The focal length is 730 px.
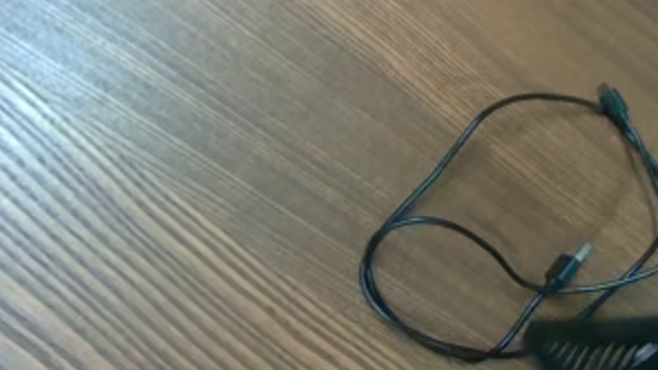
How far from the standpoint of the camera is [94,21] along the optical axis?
373mm

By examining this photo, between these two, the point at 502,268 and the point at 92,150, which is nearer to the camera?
the point at 92,150

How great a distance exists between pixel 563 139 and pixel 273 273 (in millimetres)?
184

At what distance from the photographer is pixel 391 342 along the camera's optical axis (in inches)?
14.71

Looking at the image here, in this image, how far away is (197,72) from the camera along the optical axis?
37.8cm

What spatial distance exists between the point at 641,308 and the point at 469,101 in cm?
15.7

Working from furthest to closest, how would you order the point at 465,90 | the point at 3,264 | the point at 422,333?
the point at 465,90, the point at 422,333, the point at 3,264

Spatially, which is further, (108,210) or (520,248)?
(520,248)

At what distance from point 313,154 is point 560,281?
0.155 meters

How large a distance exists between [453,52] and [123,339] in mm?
229

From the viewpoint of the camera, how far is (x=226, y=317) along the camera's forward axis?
361 mm

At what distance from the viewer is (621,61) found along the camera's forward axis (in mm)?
427

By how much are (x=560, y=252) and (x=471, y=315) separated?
0.065 meters

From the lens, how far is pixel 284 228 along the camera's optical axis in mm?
373

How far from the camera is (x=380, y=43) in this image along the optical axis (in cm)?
39.9

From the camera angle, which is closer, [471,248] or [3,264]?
[3,264]

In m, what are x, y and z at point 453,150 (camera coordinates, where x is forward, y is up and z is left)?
(0.394, 0.019, -0.070)

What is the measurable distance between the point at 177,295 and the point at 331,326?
0.252ft

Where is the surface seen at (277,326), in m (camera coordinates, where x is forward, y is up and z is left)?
(0.365, -0.070, 0.024)

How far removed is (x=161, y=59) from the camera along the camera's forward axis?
376mm

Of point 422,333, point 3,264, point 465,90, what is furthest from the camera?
point 465,90

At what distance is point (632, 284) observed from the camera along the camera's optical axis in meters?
0.404

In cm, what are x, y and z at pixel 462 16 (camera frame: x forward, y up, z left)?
(41.2, 9.7, -7.8)
